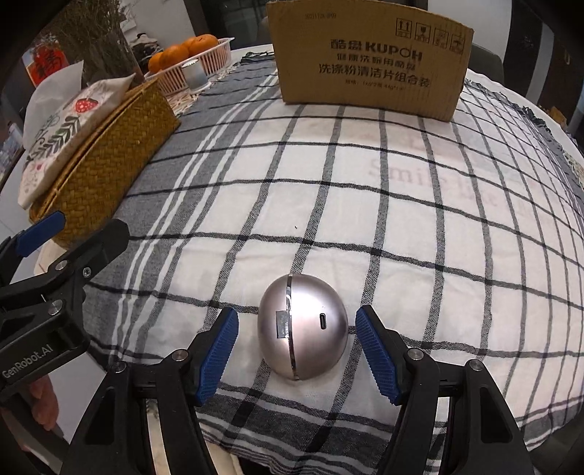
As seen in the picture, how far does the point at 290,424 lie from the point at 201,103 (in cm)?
44.1

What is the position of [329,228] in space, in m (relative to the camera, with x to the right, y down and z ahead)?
(0.025, -0.017, 0.166)

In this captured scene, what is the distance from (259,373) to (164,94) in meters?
0.599

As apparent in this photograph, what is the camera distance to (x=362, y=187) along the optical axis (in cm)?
17.9

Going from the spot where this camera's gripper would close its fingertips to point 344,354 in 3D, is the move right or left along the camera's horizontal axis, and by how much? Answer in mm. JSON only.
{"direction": "right", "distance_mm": 29}

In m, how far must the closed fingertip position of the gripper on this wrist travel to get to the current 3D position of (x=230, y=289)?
0.054

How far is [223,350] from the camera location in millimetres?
92

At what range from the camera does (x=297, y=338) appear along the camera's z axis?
108mm

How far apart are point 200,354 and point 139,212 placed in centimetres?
20.7

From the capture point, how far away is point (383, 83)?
19.5cm

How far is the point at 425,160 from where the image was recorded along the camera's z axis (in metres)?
0.187

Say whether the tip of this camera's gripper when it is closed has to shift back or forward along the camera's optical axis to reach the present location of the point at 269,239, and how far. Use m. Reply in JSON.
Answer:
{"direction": "forward", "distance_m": 0.038}

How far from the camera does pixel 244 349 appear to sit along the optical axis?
5.30 inches

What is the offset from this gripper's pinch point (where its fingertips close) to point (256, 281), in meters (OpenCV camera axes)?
(-0.028, -0.016, 0.025)

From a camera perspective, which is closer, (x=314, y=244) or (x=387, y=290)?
(x=387, y=290)

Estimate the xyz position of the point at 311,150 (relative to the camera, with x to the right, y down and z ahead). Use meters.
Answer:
(0.016, -0.100, 0.206)

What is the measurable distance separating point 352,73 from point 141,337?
0.340 metres

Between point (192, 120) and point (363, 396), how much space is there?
0.390m

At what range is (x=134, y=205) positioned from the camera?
21.2cm

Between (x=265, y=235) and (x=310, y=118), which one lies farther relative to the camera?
(x=310, y=118)

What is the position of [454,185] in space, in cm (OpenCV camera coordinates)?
(15.3, -6.3, 17.0)

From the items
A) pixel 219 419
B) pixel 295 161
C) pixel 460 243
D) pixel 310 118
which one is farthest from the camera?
pixel 310 118

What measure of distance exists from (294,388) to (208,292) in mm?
90

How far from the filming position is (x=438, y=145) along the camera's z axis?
0.196 m

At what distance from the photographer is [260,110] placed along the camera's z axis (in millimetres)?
258

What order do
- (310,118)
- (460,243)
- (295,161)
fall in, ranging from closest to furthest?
1. (460,243)
2. (295,161)
3. (310,118)
